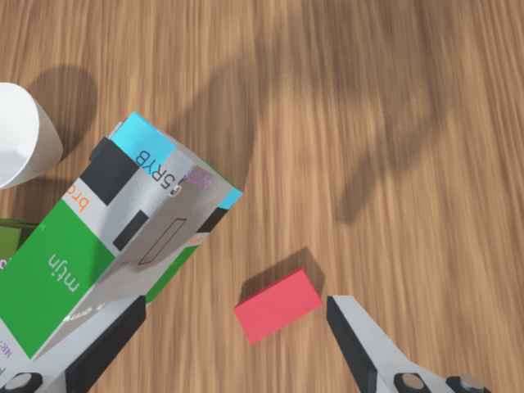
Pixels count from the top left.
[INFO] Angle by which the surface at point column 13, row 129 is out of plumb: 37°
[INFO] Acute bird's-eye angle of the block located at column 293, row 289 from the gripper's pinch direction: 31°
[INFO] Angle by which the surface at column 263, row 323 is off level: 0°
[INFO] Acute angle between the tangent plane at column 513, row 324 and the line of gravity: 90°
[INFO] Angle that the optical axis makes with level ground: 78°
